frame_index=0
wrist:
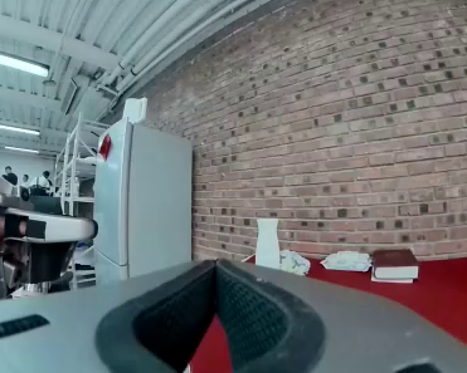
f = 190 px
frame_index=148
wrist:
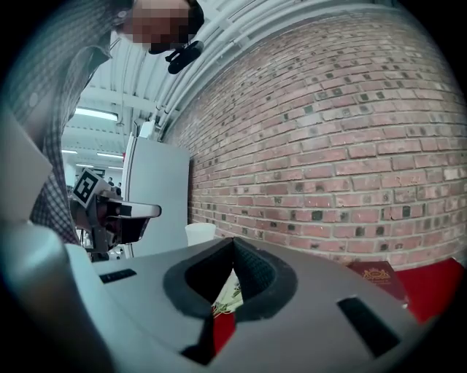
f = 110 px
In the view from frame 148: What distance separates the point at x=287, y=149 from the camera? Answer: 0.461 metres
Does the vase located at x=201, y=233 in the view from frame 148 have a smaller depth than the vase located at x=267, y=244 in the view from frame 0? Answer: yes
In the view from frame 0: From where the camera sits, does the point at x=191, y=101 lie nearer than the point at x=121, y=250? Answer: no
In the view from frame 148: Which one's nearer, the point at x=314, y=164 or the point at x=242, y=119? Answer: the point at x=314, y=164
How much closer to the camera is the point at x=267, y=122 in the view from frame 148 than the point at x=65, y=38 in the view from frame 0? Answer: 0.725 metres
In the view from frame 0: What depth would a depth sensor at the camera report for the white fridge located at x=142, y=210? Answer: 1.023 metres
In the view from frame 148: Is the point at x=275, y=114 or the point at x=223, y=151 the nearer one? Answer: the point at x=275, y=114
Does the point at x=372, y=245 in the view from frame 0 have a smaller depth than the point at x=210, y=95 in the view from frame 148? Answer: yes
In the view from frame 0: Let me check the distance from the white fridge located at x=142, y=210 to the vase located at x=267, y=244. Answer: 0.733 metres
